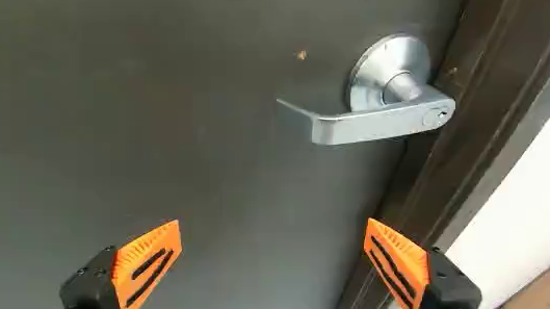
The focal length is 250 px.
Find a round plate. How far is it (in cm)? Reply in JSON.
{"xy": [397, 54], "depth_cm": 21.8}
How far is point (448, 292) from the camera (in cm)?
10.9
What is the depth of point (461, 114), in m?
0.241
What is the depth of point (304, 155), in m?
0.270
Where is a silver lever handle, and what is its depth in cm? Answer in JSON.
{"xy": [395, 91], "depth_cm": 21.9}
